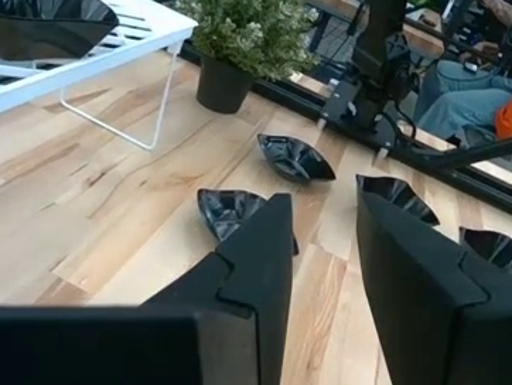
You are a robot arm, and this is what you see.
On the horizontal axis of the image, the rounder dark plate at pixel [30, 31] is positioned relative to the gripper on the left.
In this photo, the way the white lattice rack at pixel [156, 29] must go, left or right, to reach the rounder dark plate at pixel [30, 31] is left.
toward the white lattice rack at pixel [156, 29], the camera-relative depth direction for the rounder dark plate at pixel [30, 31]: farther
